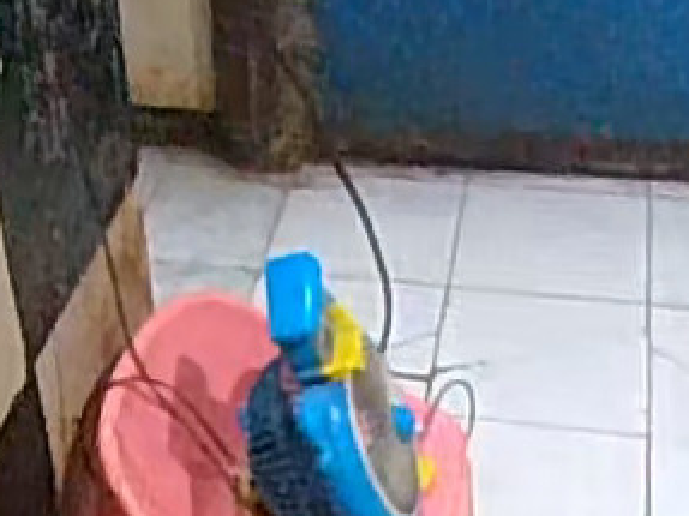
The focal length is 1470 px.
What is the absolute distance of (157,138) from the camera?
2.275m

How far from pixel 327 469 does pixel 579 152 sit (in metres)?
1.199

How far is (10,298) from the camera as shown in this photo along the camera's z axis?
125.7 centimetres

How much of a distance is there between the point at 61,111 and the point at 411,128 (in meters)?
1.205

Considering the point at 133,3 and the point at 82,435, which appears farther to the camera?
the point at 133,3

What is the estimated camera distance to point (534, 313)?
2.126 metres

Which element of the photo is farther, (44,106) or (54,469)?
(54,469)

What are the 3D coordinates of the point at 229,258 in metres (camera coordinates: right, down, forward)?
(-0.180, 0.000, 2.290)

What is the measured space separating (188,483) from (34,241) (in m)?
0.296

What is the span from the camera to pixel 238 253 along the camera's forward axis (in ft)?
7.565

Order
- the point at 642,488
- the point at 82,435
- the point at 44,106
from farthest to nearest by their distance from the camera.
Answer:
the point at 642,488, the point at 82,435, the point at 44,106

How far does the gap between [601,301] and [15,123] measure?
1149mm

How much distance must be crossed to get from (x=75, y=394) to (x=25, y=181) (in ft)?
0.783

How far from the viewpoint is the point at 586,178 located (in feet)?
7.935

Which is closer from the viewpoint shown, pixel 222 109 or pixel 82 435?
pixel 82 435

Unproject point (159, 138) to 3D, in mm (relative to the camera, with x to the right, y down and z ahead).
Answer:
(-288, -187, 2278)

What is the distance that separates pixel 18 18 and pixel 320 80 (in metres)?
1.177

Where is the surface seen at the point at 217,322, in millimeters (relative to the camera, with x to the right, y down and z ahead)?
(-131, 67, 1512)

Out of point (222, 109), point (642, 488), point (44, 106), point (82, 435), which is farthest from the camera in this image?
point (222, 109)

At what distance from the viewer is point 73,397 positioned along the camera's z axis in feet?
4.536

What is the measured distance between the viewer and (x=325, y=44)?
2.295 m

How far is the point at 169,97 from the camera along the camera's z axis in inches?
104.73

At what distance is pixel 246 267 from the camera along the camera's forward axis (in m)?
2.311
